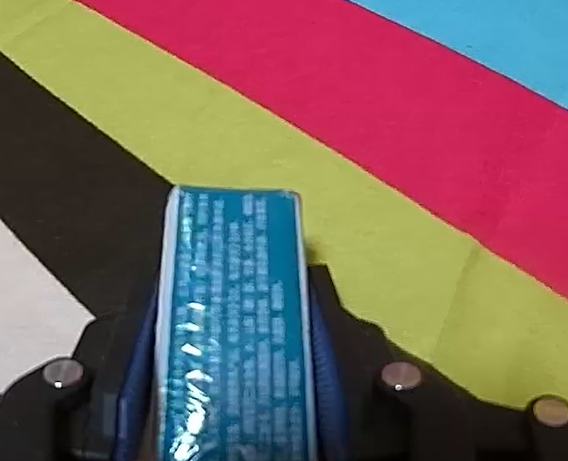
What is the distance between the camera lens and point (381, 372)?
0.276ft

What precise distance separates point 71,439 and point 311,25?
17.2 centimetres

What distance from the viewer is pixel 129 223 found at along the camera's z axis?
14.2 centimetres

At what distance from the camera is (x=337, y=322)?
0.099 m

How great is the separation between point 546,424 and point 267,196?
0.246ft

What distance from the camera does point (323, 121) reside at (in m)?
0.167

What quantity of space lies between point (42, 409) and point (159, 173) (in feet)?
0.305

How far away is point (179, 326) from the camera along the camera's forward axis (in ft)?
0.323

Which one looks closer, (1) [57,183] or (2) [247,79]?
(1) [57,183]

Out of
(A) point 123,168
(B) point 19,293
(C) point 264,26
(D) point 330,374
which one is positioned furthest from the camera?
(C) point 264,26

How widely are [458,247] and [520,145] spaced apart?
49mm

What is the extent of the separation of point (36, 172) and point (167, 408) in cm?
9.5

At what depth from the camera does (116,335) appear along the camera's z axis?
0.091 m

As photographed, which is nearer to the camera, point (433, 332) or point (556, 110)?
point (433, 332)

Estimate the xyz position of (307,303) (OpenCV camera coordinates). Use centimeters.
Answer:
(0.5, 1.5, 10.5)

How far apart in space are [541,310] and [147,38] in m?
0.169

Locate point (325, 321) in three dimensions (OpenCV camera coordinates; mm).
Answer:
(8, 18, 100)

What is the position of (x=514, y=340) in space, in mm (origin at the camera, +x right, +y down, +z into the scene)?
(65, 33, 132)

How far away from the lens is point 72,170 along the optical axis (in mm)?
149

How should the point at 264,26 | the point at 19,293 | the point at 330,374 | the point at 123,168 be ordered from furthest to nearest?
1. the point at 264,26
2. the point at 123,168
3. the point at 19,293
4. the point at 330,374

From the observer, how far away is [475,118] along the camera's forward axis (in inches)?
6.68

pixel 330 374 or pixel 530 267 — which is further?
pixel 530 267

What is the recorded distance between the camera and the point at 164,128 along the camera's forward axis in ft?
0.527
